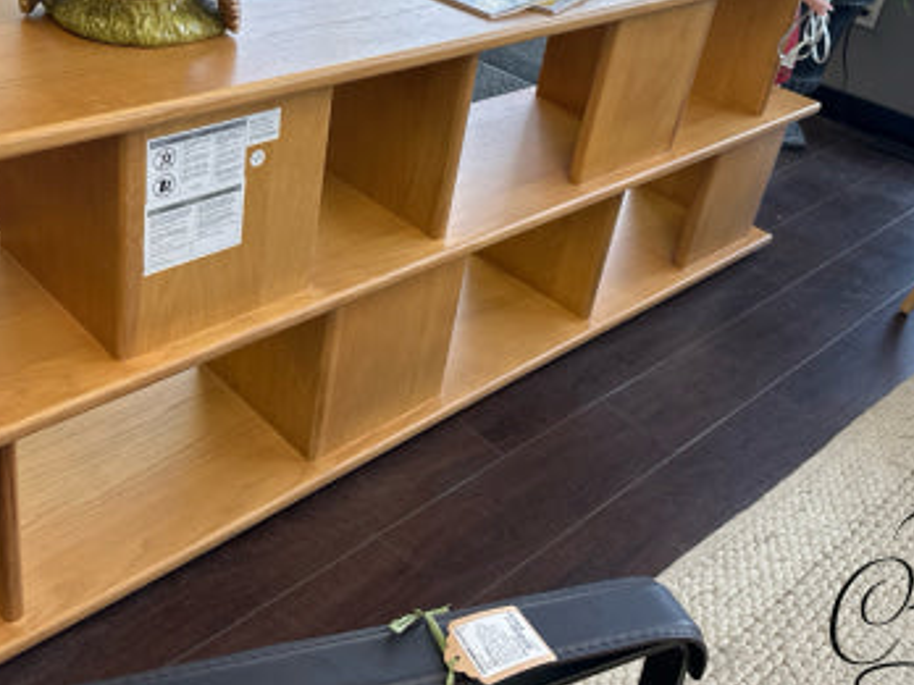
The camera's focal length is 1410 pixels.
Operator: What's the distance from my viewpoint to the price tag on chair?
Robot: About 1.24 m.
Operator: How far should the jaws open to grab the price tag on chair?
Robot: About 0.06 m.
